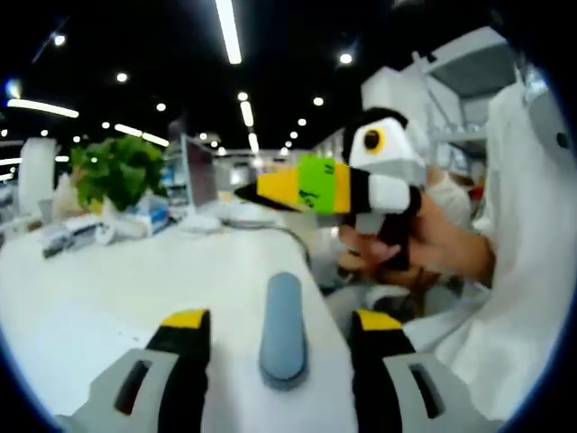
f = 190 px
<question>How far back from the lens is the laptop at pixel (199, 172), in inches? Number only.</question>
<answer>23.2</answer>
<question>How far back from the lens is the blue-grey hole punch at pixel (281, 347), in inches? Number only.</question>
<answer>3.2</answer>
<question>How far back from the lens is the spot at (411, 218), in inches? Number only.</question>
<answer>5.9</answer>
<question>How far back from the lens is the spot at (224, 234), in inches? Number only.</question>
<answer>16.8</answer>
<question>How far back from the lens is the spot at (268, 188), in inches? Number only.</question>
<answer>3.8</answer>
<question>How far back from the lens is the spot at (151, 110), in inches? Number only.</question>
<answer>118.2</answer>
